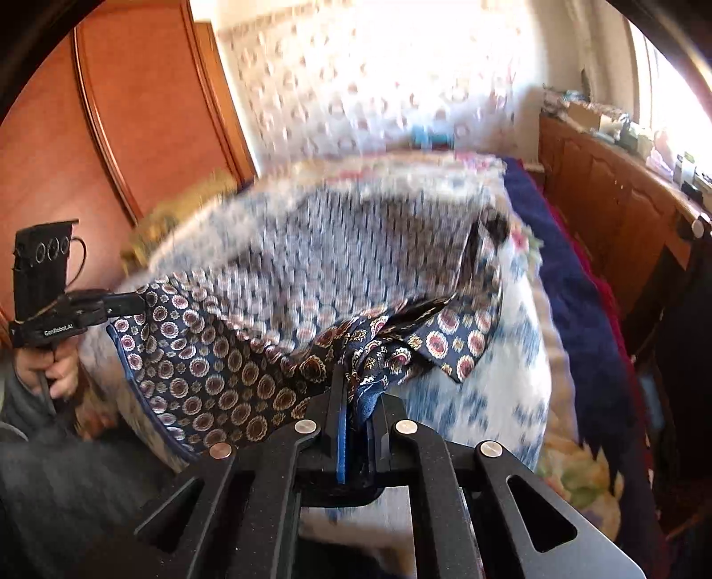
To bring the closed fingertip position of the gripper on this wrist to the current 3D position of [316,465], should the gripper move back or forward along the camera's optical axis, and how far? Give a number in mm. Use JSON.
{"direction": "back", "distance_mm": 63}

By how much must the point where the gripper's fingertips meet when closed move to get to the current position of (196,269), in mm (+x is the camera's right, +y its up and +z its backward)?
(-262, 95, -276)

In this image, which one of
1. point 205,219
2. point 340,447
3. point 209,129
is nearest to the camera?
point 340,447

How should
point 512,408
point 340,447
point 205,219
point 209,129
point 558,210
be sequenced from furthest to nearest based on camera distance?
point 558,210 > point 209,129 > point 205,219 > point 512,408 > point 340,447

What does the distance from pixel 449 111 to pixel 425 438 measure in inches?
86.32

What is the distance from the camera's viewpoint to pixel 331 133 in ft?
6.210

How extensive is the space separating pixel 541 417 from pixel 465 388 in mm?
60

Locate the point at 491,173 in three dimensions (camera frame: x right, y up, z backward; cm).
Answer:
(64.1, 61.5, -107.5)

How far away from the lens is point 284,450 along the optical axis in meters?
0.068

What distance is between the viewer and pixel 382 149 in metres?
1.921

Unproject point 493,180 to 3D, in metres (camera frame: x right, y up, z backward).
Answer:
(0.614, 0.552, -1.025)

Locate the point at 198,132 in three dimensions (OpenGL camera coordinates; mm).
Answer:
(-772, 855, -1014)

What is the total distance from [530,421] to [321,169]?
149.9 cm

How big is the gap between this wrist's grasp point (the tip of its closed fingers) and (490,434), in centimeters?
9.4

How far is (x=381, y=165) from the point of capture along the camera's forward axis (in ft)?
4.202

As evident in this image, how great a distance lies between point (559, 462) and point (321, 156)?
7.792ft

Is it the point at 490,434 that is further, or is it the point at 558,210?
the point at 558,210

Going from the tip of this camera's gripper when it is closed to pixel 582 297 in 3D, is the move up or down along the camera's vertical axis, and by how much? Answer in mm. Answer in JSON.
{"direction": "up", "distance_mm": 55}

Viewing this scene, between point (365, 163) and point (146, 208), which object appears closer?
point (146, 208)

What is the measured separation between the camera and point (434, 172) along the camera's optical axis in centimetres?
113.7

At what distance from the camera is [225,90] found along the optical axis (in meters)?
1.543

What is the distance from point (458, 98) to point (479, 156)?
73.2cm

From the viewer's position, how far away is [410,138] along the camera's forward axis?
5.920ft

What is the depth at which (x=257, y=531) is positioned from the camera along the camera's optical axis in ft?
0.129

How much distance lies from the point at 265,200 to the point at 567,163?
1778 millimetres

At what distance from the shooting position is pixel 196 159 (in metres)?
1.047

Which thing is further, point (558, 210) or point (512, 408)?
point (558, 210)
